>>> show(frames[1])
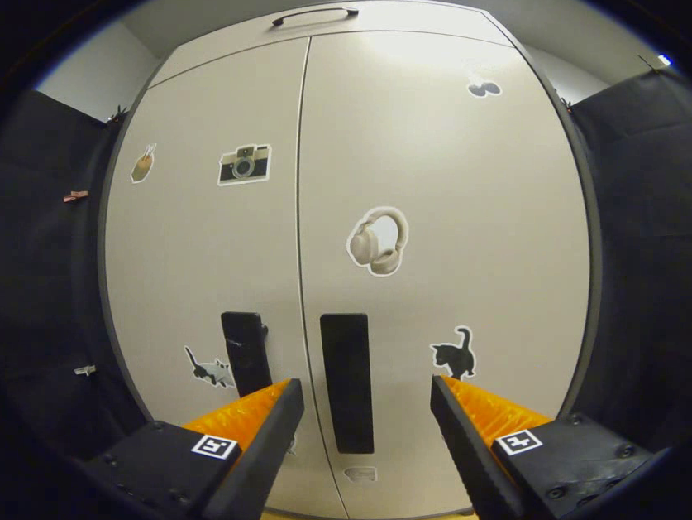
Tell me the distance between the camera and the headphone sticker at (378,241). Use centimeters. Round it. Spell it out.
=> Nineteen centimetres.
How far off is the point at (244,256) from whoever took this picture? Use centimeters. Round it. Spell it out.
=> Twenty centimetres.
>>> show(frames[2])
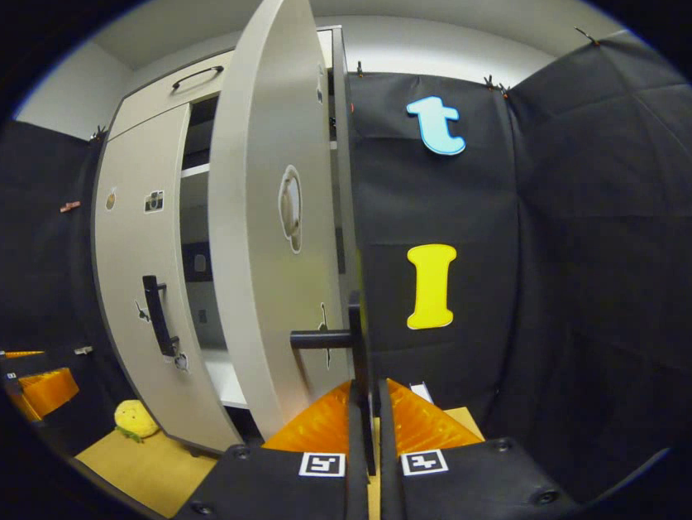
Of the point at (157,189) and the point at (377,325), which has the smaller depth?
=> The point at (157,189).
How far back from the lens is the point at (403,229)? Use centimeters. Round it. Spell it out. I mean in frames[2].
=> Seventy-nine centimetres.
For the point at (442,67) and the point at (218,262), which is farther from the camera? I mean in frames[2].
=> The point at (442,67).
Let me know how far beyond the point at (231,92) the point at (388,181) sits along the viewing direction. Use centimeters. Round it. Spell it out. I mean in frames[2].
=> Sixty-eight centimetres.
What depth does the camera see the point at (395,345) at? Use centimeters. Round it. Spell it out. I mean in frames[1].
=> Nineteen centimetres.
